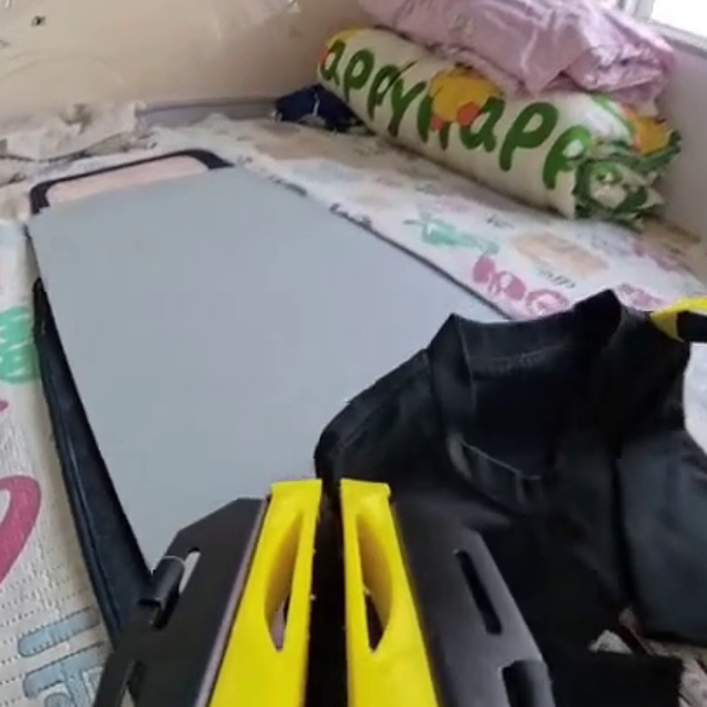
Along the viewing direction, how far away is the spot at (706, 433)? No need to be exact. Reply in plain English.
Depth: 0.67 m.

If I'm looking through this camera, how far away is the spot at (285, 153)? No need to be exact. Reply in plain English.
About 1.59 m from the camera.

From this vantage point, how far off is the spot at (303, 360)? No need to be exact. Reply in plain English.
The spot at (303, 360) sits about 0.63 m away.

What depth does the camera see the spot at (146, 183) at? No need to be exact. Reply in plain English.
The depth is 1.25 m.

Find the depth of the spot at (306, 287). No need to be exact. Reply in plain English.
It's 0.79 m away.

